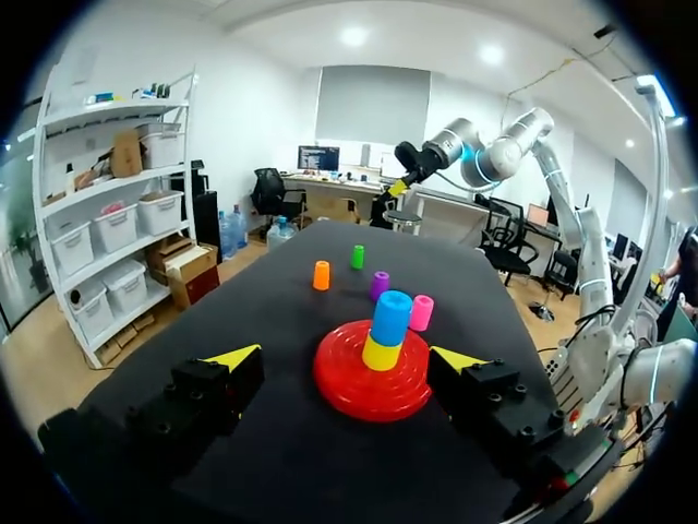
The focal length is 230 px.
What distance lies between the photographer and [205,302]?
377mm

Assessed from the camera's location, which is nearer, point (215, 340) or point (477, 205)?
point (215, 340)

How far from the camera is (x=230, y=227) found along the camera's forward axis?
2.21 m

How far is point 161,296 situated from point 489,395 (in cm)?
183.3

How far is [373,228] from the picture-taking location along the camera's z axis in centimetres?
94.8

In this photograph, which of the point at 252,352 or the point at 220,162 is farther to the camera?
the point at 220,162

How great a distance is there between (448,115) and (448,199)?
1.35 m

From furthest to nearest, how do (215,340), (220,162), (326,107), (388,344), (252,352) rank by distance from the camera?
(326,107) → (220,162) → (215,340) → (388,344) → (252,352)

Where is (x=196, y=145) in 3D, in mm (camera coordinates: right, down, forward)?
(-1579, -1199, 1650)

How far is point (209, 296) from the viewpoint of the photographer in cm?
39.7

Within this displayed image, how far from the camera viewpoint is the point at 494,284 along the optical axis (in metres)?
0.60

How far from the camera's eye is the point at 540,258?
8.092 ft

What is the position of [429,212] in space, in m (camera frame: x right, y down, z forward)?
(0.909, -0.665, 2.684)

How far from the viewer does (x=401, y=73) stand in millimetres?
2424

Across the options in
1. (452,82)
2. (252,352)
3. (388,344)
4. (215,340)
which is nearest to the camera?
(252,352)

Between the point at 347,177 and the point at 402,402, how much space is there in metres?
2.96

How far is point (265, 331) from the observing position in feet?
1.14

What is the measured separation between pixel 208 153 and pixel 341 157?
198.4 centimetres

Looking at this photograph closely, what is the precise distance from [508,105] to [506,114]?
0.559ft

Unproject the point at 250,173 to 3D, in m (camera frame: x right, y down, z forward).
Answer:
(-1.334, -1.182, 2.531)

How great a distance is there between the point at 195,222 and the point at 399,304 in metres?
2.05

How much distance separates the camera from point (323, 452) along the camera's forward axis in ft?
0.62

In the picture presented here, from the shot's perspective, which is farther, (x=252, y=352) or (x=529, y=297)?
(x=529, y=297)
